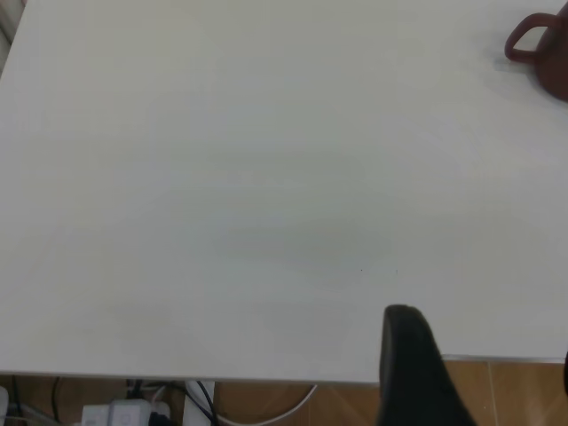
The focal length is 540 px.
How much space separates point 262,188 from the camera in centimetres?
51.6

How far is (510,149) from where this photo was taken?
536 millimetres

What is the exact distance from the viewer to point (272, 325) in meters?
0.461

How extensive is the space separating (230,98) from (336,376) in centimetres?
29.5

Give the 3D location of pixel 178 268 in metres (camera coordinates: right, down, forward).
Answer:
(-0.098, 0.043, 0.481)

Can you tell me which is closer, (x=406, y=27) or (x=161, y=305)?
(x=161, y=305)

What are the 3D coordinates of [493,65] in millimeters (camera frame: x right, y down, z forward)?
(216, -164, 581)

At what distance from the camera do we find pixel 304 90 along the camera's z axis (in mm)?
565

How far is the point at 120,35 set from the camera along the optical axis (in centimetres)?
59.5

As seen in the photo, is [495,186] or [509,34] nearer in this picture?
[495,186]

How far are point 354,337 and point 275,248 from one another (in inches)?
4.11

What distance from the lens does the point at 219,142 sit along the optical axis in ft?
1.762

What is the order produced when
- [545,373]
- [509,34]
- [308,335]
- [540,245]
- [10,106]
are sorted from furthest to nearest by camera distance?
[545,373] > [509,34] > [10,106] > [540,245] > [308,335]

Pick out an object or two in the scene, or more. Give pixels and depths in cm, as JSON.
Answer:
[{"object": "red cup", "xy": [541, 49], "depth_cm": 55.4}]

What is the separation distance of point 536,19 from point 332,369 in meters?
0.382

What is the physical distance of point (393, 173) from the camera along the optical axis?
1.719 ft

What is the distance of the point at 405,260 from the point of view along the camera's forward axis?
0.486m

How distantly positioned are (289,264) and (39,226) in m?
0.230
